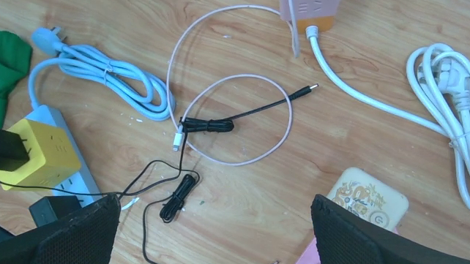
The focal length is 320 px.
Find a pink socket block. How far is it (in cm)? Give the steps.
Pixel: (315, 5)
Edge pixels: (280, 4), (338, 4)
Size in the image = 338 - 280 = 58 px
True size ~ 5.8 cm
Distance = focal length * true size / size in the image = 320 * 5.8 / 58 = 32.0 cm
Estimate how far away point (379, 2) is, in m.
0.357
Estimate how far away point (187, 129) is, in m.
0.370
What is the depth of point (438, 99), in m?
0.308
